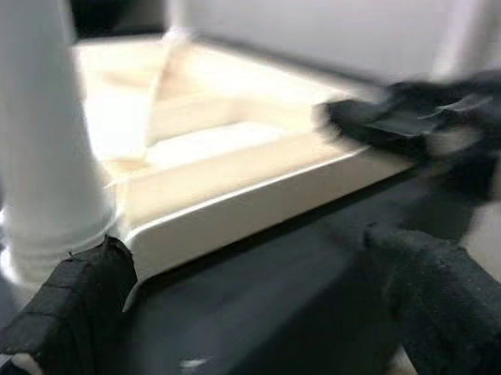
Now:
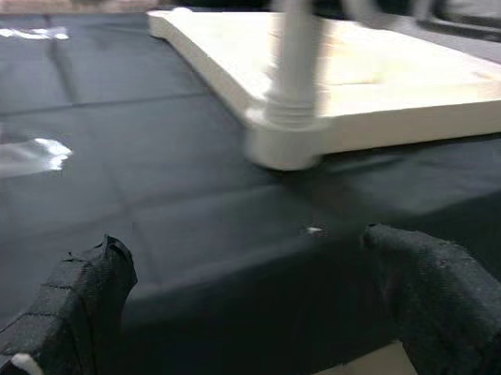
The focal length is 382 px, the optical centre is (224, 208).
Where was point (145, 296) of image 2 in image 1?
out of view
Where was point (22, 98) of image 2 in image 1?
out of view
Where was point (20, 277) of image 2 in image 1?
out of view
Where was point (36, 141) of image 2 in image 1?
out of view
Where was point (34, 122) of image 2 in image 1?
out of view
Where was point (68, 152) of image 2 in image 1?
out of view
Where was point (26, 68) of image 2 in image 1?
out of view
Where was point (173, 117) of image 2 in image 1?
hidden
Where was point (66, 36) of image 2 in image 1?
out of view
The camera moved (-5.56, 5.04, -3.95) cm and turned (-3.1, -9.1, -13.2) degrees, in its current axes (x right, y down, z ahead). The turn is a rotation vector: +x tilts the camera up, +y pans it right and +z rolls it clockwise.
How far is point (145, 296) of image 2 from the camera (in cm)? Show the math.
Same point in image 1: out of view, so can't triangulate
Depth by eye ≈ 19.0 cm
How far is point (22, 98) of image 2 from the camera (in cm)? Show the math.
Same point in image 1: out of view, so can't triangulate
Depth by eye ≈ 36.8 cm
